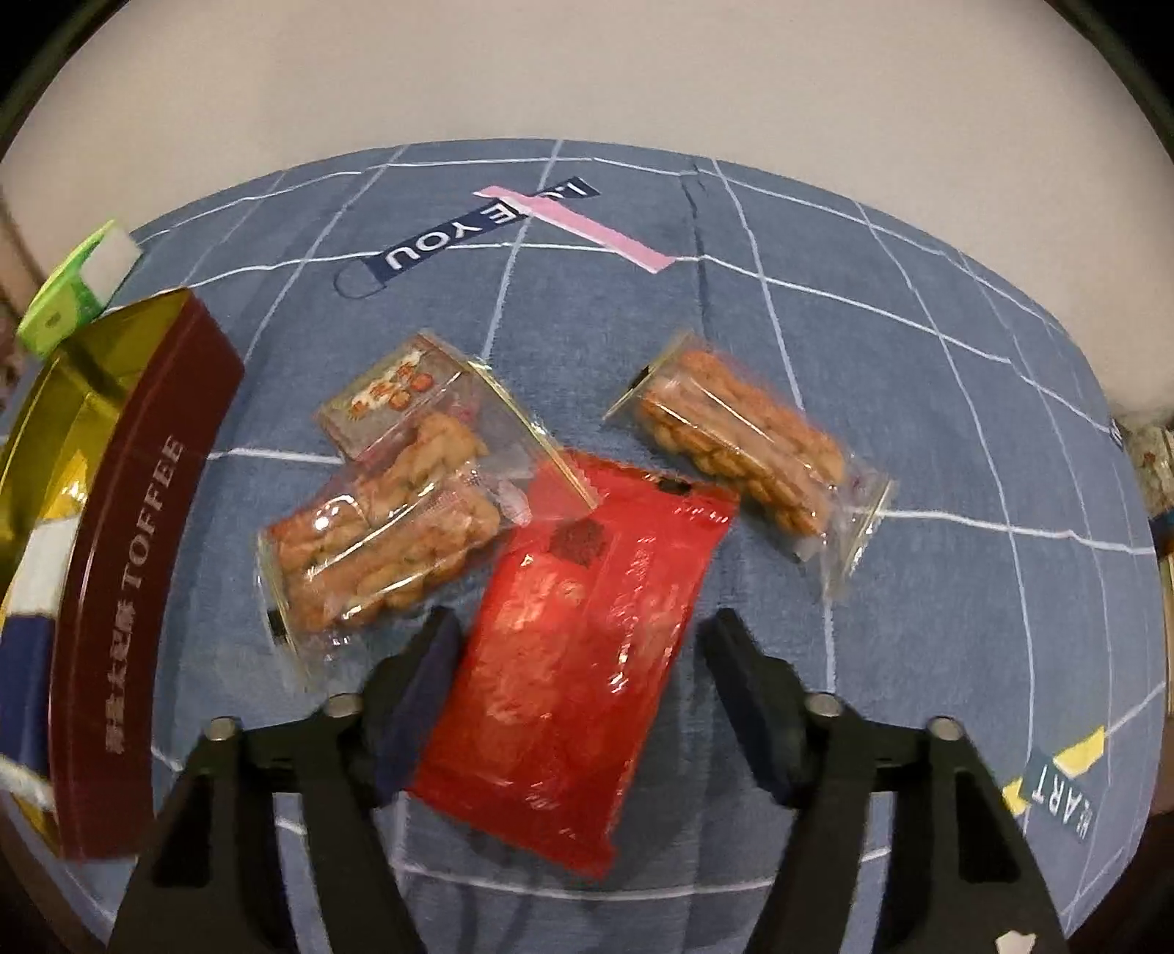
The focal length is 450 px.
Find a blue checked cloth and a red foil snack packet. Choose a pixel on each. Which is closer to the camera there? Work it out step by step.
Blue checked cloth: at (947, 343), depth ≈ 19.8 cm
Red foil snack packet: at (536, 743), depth ≈ 9.7 cm
Depths: 9.7 < 19.8
Closer: red foil snack packet
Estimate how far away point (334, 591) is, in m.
0.105
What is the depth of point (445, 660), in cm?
10.0
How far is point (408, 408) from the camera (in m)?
0.127
